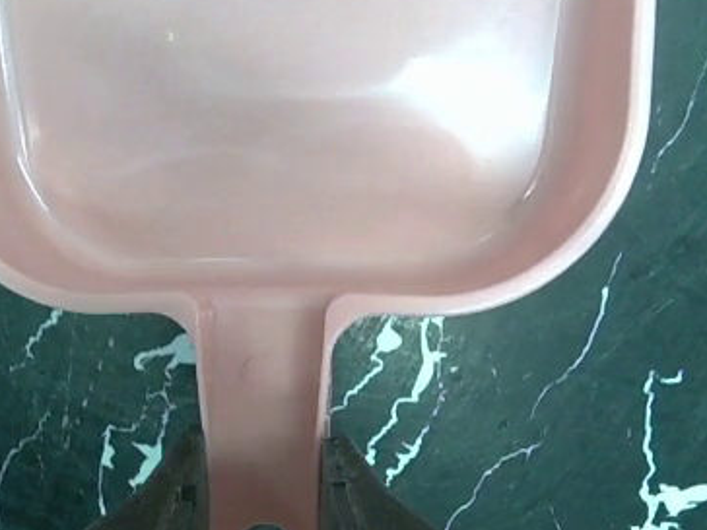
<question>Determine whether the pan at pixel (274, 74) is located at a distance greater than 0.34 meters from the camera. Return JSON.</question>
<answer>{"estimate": false}</answer>
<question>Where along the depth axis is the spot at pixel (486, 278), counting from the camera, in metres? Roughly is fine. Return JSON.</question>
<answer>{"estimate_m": 0.15}</answer>
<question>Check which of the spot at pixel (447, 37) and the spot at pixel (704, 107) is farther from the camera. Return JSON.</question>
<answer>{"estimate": "spot at pixel (704, 107)"}</answer>
